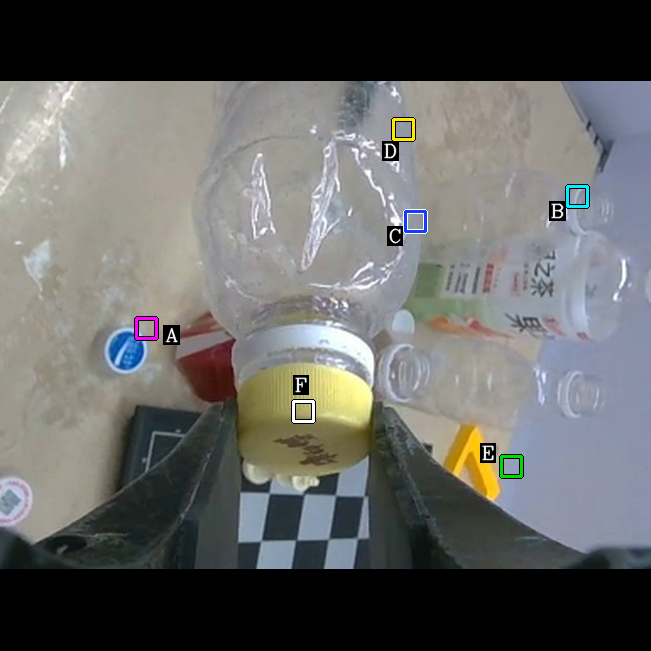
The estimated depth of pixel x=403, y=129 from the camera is 17.9 cm.
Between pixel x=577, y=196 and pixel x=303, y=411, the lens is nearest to pixel x=303, y=411.
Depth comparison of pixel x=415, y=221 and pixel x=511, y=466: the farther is pixel x=511, y=466.
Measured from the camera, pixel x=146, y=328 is 43.8 cm away.
